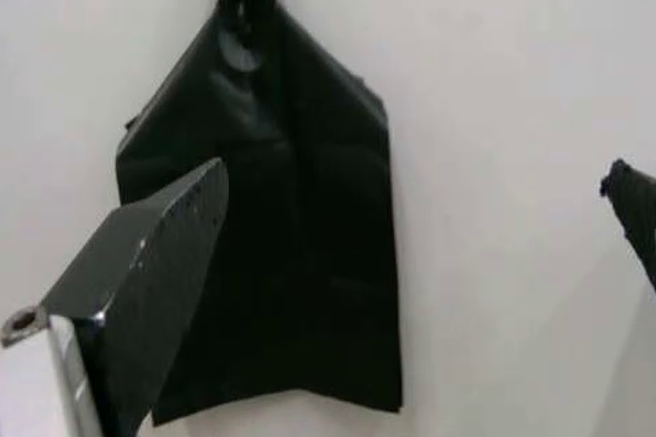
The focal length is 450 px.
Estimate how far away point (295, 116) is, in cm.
47.4
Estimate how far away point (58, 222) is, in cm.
54.2
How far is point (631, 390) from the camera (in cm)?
53.7
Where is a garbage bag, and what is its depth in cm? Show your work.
Pixel: (296, 310)
Edges: (118, 178), (389, 161)
Apparent span = sqrt((389 - 118)**2 + (178 - 161)**2) = 272 px
Actual span ~ 29.2 cm
Depth = focal length * actual span / apparent span = 450 * 29.2 / 272 = 48.3 cm
